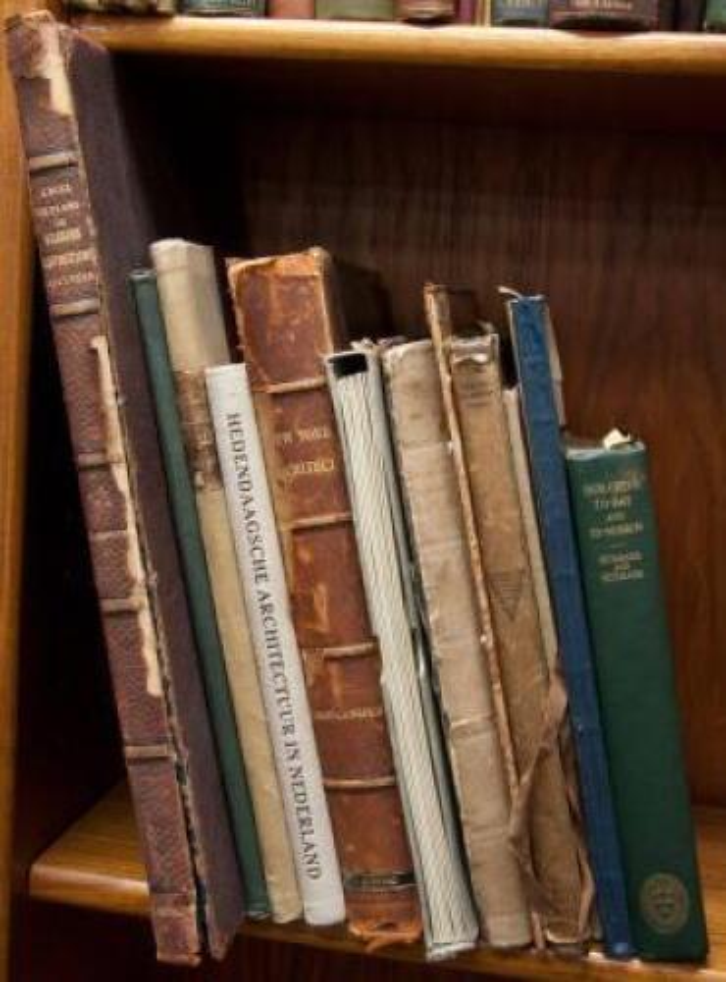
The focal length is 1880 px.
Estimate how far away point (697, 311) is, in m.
1.018
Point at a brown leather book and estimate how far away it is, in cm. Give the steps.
Position in the image: (324, 574)
Endpoints: (277, 256), (383, 939)
Size in pixels = √((383 - 277)² + (939 - 256)²) = 691 px
Physical size ≈ 31.7 cm
Depth = focal length · physical size / size in pixels = 1880 · 31.7 / 691 = 86.2 cm
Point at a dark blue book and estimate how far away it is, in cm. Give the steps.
Position in the image: (568, 615)
Endpoints: (520, 297), (621, 957)
Size in pixels = √((621 - 520)² + (957 - 297)²) = 668 px
Physical size ≈ 29.9 cm
Depth = focal length · physical size / size in pixels = 1880 · 29.9 / 668 = 84.1 cm
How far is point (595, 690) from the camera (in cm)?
84.7
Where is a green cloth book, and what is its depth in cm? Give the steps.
Position in the image: (201, 588)
Endpoints: (142, 270), (259, 912)
Size in pixels = √((259 - 142)² + (912 - 270)²) = 653 px
Physical size ≈ 30.5 cm
Depth = focal length · physical size / size in pixels = 1880 · 30.5 / 653 = 87.8 cm
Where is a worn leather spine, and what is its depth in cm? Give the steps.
Position in the image: (126, 476)
Endpoints: (40, 12), (197, 955)
Size in pixels = √((197 - 40)² + (955 - 12)²) = 956 px
Physical size ≈ 43.5 cm
Depth = focal length · physical size / size in pixels = 1880 · 43.5 / 956 = 85.5 cm
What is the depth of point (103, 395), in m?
0.845
